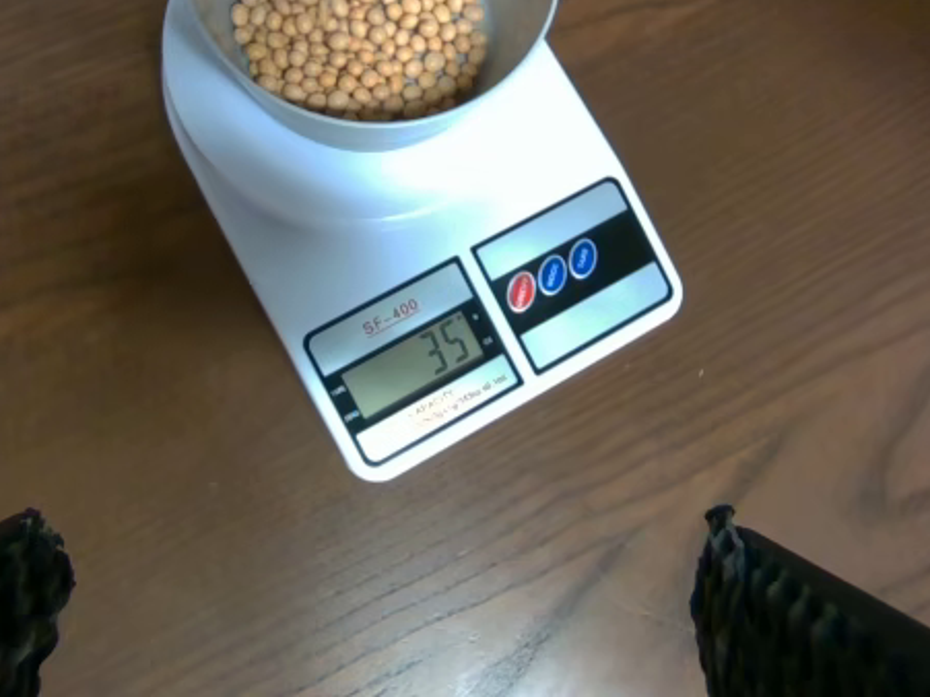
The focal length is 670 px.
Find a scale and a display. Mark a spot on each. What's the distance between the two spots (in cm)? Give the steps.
Scale: pixel (452, 256), depth ≈ 25.7 cm
Display: pixel (438, 353), depth ≈ 25.4 cm
Difference across the image ≈ 3.7 cm
Depth difference = 25.7 - 25.4 = 0.3 cm
Distance = √(difference across the image² + depth difference²) = √(3.7² + 0.3²) = 3.7 cm
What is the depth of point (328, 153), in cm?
23.9
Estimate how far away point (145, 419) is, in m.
0.258
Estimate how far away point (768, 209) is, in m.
0.296
